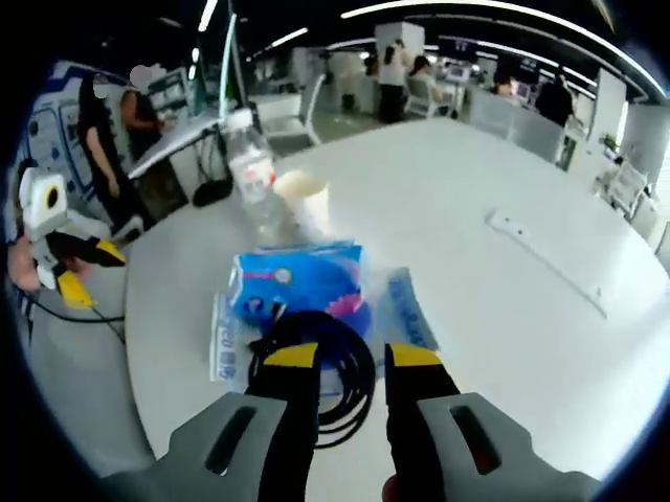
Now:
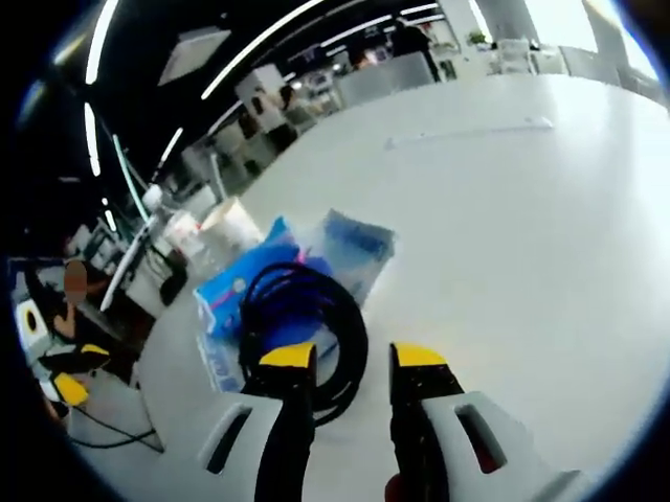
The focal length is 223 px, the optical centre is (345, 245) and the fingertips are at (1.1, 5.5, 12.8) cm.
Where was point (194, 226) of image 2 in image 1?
[267, 175]
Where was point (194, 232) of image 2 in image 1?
[263, 182]
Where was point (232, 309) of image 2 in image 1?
[265, 295]
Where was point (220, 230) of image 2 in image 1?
[291, 205]
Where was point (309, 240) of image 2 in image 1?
[370, 281]
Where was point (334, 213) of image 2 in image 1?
[407, 277]
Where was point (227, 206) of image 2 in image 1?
[313, 188]
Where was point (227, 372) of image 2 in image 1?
[232, 345]
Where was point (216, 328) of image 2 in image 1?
[239, 301]
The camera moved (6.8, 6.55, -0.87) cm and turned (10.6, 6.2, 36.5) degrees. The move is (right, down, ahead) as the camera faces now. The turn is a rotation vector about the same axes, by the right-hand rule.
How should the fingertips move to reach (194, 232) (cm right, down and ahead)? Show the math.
In image 1: (263, 182)
Lens distortion: noticeable, but triangulation still works here
Without the rotation = (263, 182) rotated by (-10.6, -6.2, -36.5) degrees = (227, 290)
Shift in y = 290 − 232 = 58 px
Pixels from centre = 290 − 245 = 45 px
Depth = (focal length × move down − pixels from centre × move ahead) ÷ shift = (223 × 6.55 − 45 × (-0.87)) ÷ 58 = (1460.65 − (-39.15)) ÷ 58 = 1499.8 ÷ 58 = 25.9 cm
Right of the camera ≈ -21.1 cm
Down from the camera ≈ -1.8 cm
From the fingertips = (right, down, depth) − fingertips = (-21.1, -1.8, 25.9) − (1.1, 5.5, 12.8) = (-22.2, -7.3, 13.1) cm
Would the fingertips close on that exact spot? no
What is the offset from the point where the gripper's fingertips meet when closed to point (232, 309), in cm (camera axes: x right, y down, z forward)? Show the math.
In image 1: (265, 295)
Lens distortion: noticeable, but triangulation still works here
Without the rotation = (265, 295) rotated by (-10.6, -6.2, -36.5) degrees = (296, 393)
Shift in y = 393 − 309 = 84 px
Pixels from centre = 393 − 245 = 148 px
Depth = (focal length × move down − pixels from centre × move ahead) ÷ shift = (223 × 6.55 − 148 × (-0.87)) ÷ 84 = (1460.65 − (-128.76)) ÷ 84 = 1589.41 ÷ 84 = 18.9 cm
Right of the camera ≈ -10.9 cm
Down from the camera ≈ 6.1 cm
From the fingertips = (right, down, depth) − fingertips = (-10.9, 6.1, 18.9) − (1.1, 5.5, 12.8) = (-12.0, 0.6, 6.1) cm
Would the fingertips close on that exact spot? no
